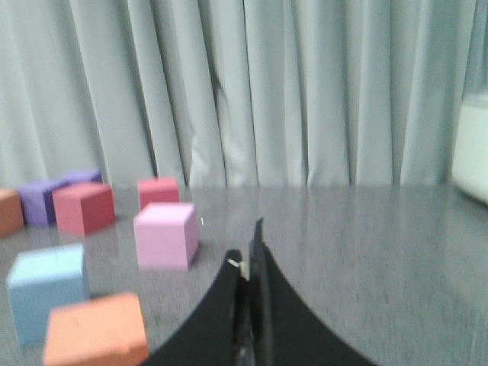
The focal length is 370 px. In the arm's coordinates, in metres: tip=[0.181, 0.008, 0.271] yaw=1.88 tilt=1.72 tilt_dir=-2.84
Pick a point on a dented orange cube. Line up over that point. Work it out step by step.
Dented orange cube: at (99, 332)
Spot straight below the gripper: below the image
Error right in the image ≈ -0.110 m
Error up in the image ≈ 0.120 m
Image right, in the arm's axes = (cos(yaw), sin(yaw)) = (cos(1.88), sin(1.88)) = (-0.304, 0.953)
Image up, in the arm's axes = (-sin(yaw), cos(yaw)) = (-0.953, -0.304)
Move = error right × image right + error up × image up = -0.110 × (-0.304, 0.953) + 0.120 × (-0.953, -0.304) = (-0.081, -0.141) m
Target = tip + move = (0.181, 0.008) + (-0.081, -0.141) = (0.100, -0.133) m
Distance to move = √((-0.081)² + (-0.141)²) = 0.163 m
Lined up before moving (within 0.02 m)? 0.163 ≥ 0.02, so no
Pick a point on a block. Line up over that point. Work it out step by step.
Block: at (165, 226)
Spot straight below the gripper: below the image
Error right in the image ≈ -0.108 m
Error up in the image ≈ 0.319 m
Image right, in the arm's axes = (cos(yaw), sin(yaw)) = (cos(1.88), sin(1.88)) = (-0.304, 0.953)
Image up, in the arm's axes = (-sin(yaw), cos(yaw)) = (-0.953, -0.304)
Move = error right × image right + error up × image up = -0.108 × (-0.304, 0.953) + 0.319 × (-0.953, -0.304) = (-0.271, -0.200) m
Target = tip + move = (0.181, 0.008) + (-0.271, -0.200) = (-0.090, -0.192) m
Distance to move = √((-0.271)² + (-0.200)²) = 0.337 m
Lined up before moving (within 0.02 m)? 0.337 ≥ 0.02, so no
